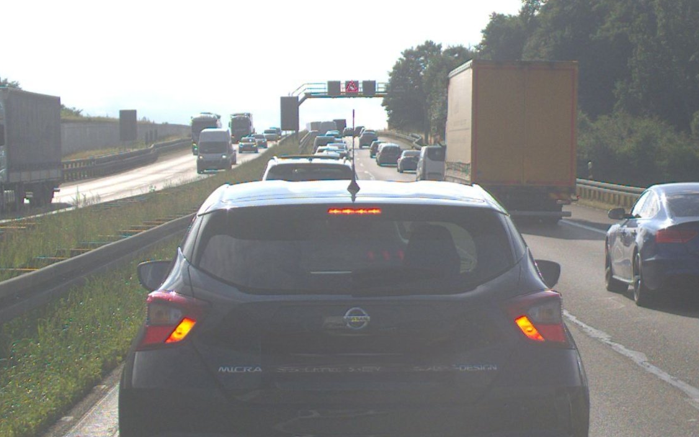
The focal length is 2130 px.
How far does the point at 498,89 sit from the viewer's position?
50.8 meters

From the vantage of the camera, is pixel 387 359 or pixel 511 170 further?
pixel 511 170

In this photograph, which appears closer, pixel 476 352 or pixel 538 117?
pixel 476 352

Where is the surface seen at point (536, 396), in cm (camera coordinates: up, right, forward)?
(-62, 66, 748)

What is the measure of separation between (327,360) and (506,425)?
0.67 m

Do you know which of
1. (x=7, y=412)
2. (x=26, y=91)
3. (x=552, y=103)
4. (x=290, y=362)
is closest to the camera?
(x=290, y=362)

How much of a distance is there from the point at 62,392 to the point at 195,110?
19.1ft

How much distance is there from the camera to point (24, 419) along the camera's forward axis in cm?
1201

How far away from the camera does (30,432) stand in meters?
11.4

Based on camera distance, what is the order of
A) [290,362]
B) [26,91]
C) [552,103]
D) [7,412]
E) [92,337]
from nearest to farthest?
[290,362], [7,412], [92,337], [552,103], [26,91]

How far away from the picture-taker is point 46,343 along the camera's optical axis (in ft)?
47.7

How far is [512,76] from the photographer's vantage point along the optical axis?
50.7 metres

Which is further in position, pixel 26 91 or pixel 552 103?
pixel 26 91

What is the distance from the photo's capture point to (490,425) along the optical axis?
24.4 ft

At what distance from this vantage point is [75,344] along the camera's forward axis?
1466 centimetres

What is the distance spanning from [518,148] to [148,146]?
43609 mm

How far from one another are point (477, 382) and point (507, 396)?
0.14m

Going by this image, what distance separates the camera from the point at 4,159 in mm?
67295

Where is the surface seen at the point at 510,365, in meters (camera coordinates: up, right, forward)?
(-0.53, 0.58, 7.67)

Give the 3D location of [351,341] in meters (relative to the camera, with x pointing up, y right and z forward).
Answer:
(-0.42, 0.01, 7.40)

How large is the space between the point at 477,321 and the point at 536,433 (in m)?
0.45

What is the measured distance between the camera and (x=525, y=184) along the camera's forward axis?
50.7m

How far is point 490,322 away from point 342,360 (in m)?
0.57
